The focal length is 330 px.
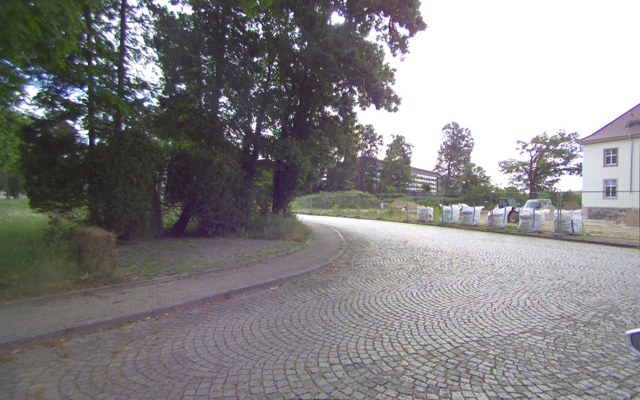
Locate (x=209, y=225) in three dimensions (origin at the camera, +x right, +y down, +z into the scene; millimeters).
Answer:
(-4312, 829, 12536)

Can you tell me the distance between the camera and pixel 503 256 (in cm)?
911

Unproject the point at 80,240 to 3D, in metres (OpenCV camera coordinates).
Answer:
(-5.04, 0.77, 6.83)

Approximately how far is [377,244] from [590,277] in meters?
6.21

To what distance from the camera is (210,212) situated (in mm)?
11948

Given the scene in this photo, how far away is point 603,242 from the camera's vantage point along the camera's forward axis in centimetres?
1280

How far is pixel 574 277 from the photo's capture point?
666 cm

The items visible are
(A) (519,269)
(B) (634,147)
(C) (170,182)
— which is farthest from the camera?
(B) (634,147)

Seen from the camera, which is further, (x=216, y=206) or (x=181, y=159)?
(x=216, y=206)

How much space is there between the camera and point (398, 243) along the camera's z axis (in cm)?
1179

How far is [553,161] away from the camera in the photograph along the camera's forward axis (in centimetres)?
6898

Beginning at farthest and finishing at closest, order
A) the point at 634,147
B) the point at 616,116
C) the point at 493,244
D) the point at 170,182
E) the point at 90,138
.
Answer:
1. the point at 616,116
2. the point at 634,147
3. the point at 170,182
4. the point at 493,244
5. the point at 90,138

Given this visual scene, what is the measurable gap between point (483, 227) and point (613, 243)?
19.6 ft

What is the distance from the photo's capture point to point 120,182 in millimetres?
9227

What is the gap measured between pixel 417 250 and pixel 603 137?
4643cm

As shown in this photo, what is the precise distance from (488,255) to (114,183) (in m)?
10.6

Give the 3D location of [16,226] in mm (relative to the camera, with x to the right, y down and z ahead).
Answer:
(-10488, 788, 11241)

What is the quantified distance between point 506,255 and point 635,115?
157ft

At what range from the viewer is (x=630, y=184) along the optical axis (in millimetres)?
39494

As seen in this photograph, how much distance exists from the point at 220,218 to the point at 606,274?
37.0ft

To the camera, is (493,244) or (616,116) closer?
(493,244)

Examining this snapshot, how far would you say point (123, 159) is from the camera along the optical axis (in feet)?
30.3

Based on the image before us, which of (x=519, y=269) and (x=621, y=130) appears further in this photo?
(x=621, y=130)
